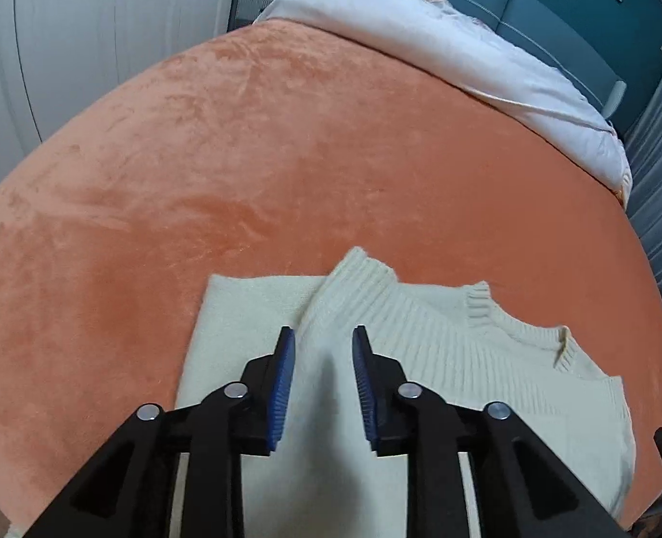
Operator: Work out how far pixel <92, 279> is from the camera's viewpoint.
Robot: 6.4 in
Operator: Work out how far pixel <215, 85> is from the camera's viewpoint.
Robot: 13.1 in
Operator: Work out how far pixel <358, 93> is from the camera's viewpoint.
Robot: 17.2 in
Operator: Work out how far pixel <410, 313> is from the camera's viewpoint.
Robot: 7.9 in
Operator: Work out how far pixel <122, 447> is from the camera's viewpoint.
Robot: 1.9 in
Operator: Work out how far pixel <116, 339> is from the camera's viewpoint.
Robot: 6.0 in
